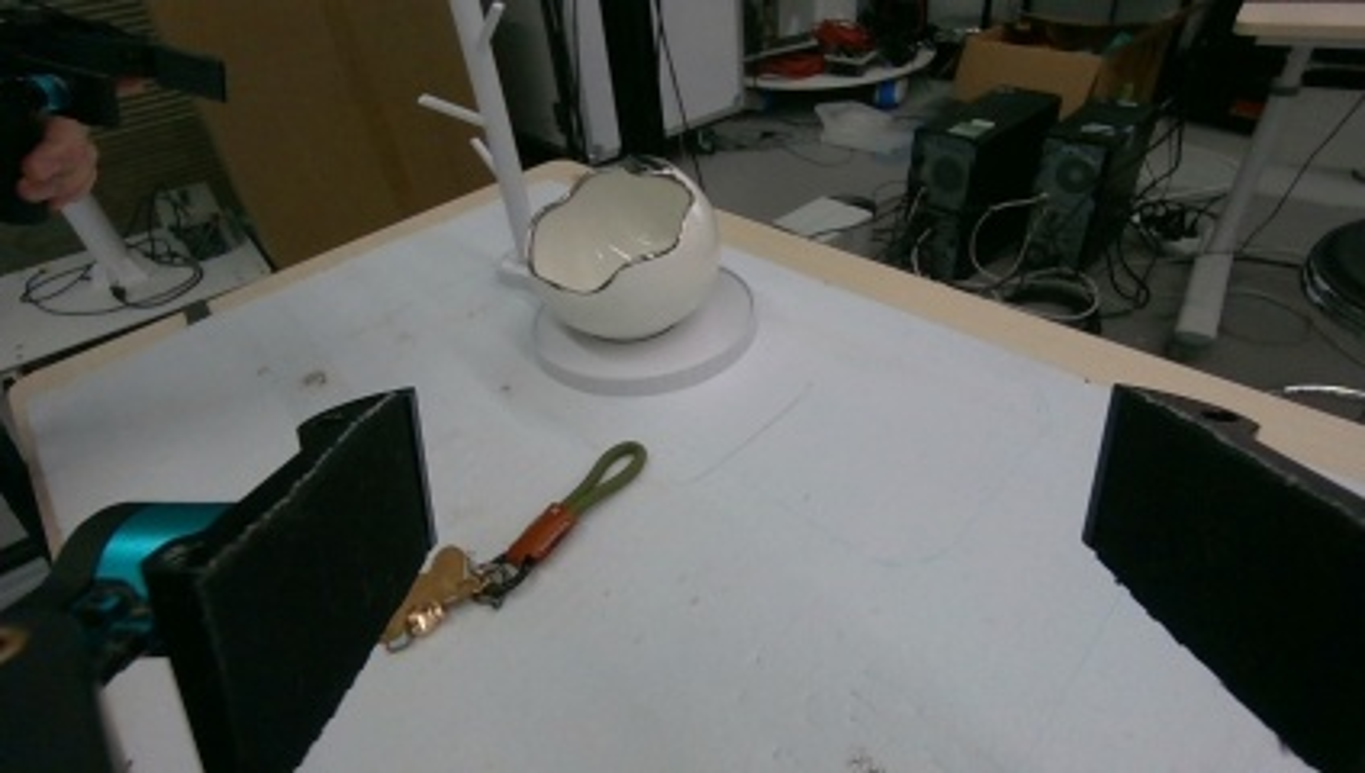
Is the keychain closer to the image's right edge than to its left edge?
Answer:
no
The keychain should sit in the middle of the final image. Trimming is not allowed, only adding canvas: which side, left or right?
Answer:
left
